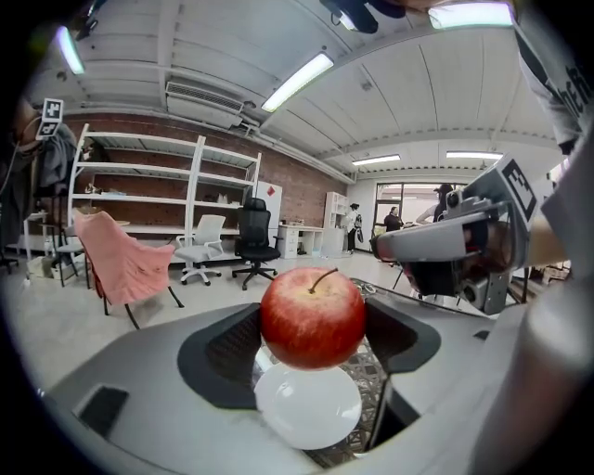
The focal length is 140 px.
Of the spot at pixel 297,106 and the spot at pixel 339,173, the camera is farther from the spot at pixel 339,173.
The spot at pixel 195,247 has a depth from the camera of 1.47 m.
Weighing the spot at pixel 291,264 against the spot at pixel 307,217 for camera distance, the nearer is the spot at pixel 291,264.
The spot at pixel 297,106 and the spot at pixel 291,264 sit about 2.68 m from each other.
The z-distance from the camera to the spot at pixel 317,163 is 3.26 m.
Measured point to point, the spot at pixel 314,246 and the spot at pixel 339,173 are 2.23 m apart.
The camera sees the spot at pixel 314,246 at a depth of 3.49 m.
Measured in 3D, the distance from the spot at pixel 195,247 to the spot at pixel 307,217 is 2.76 m.
